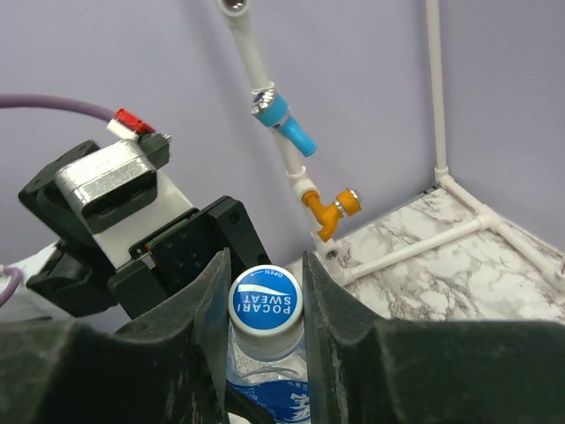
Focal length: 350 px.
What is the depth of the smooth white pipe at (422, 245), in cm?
77.0
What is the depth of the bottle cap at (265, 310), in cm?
13.4
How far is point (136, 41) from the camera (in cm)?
54.2
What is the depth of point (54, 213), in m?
0.231
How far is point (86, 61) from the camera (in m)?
0.533
